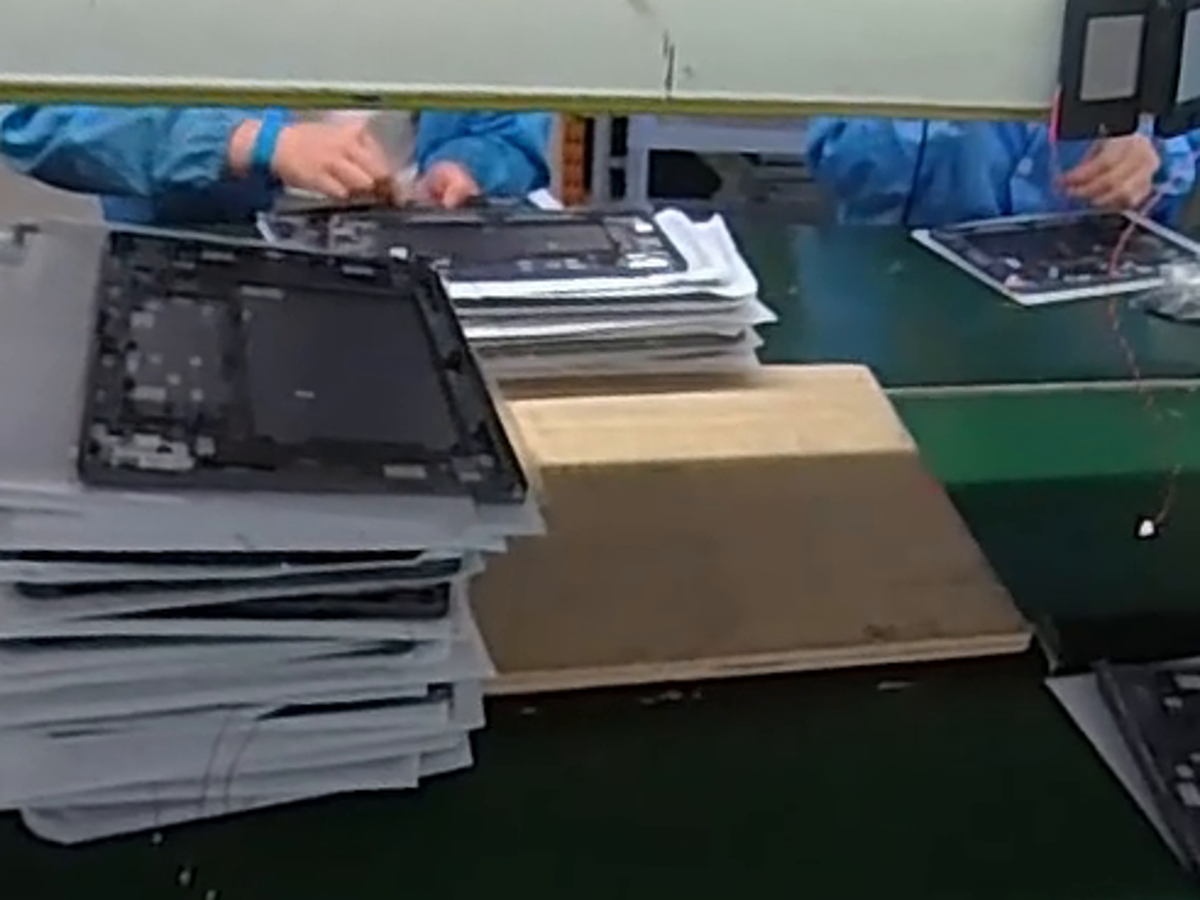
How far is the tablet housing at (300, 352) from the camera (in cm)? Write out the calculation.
Opposite edges: (78, 437), (525, 471)
True span ≈ 21.6 cm
Span in pixels = √((525 − 78)² + (471 − 437)²) = 448 px
Focal length ≈ 1360 px
Distance = focal length × true span / span in pixels = 1360 × 21.6 / 448 = 65.6 cm
